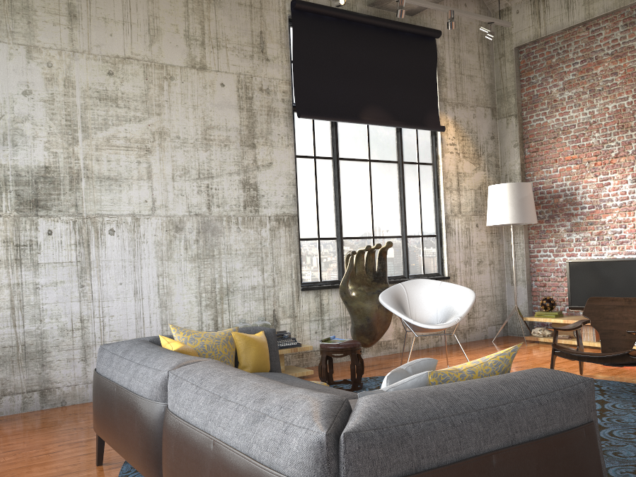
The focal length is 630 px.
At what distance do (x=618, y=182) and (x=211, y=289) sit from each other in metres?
5.48

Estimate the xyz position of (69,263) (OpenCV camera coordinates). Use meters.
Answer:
(-2.45, 0.25, 6.13)

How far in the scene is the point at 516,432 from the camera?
2152 mm

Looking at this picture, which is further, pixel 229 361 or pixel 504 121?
pixel 504 121

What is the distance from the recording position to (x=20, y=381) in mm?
5817

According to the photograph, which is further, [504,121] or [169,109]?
[504,121]

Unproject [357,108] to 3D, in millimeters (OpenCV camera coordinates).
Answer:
(516, -1697, 8249)

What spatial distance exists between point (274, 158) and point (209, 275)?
1640 millimetres

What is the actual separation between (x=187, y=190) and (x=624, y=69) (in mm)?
5825

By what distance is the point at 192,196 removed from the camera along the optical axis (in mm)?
6901

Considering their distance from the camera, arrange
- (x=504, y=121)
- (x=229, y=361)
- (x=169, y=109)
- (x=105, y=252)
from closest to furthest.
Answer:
1. (x=229, y=361)
2. (x=105, y=252)
3. (x=169, y=109)
4. (x=504, y=121)

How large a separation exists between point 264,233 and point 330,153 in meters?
1.51

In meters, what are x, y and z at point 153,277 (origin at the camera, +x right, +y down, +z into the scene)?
(-1.74, 0.42, 6.61)

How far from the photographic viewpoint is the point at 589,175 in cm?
871

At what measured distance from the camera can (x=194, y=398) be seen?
2652 mm

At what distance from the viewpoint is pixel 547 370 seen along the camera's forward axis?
2.50 metres

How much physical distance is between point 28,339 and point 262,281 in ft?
8.52

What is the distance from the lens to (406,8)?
8.63 metres

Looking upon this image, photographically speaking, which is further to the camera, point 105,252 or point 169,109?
point 169,109

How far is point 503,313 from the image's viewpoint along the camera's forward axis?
968 centimetres

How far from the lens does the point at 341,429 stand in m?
1.95

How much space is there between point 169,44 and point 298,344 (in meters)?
3.58

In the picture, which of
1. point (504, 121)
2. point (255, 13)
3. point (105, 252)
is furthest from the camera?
point (504, 121)
